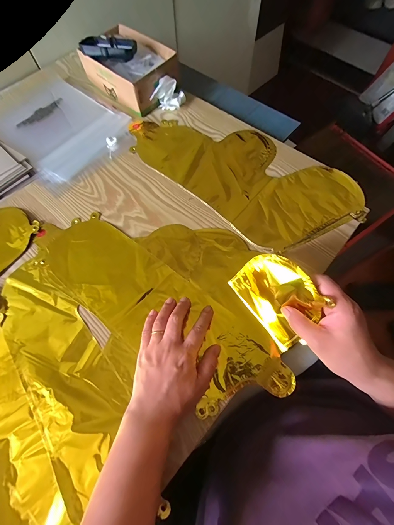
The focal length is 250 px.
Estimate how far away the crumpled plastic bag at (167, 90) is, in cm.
51.1
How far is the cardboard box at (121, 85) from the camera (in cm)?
52.6
